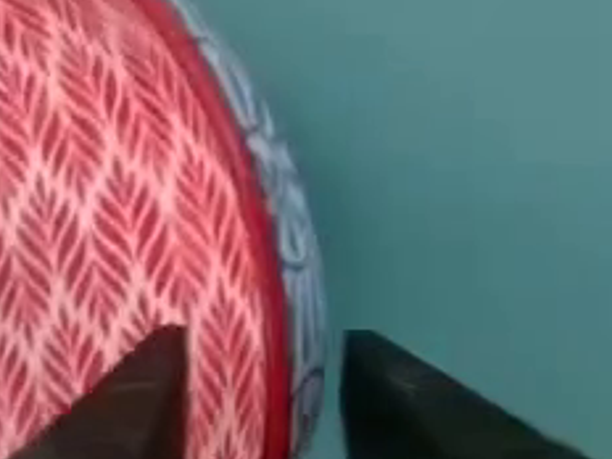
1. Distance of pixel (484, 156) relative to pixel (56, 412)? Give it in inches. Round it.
Straight line: 3 inches.
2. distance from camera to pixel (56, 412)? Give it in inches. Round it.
Its depth is about 6 inches.
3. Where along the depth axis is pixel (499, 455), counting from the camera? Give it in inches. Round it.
Maybe 3 inches.
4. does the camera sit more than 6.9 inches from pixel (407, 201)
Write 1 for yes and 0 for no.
0
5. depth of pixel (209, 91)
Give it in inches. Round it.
Roughly 3 inches.
